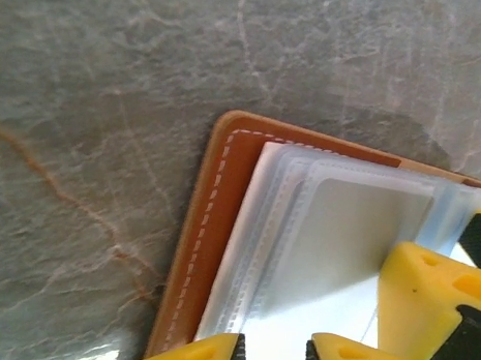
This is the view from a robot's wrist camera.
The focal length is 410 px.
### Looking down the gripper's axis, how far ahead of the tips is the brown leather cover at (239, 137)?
The brown leather cover at (239, 137): 0.9 cm.

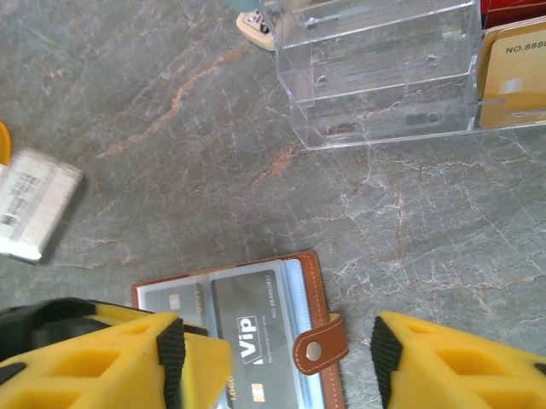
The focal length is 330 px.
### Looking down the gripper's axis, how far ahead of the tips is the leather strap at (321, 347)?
The leather strap at (321, 347): 6.0 cm.

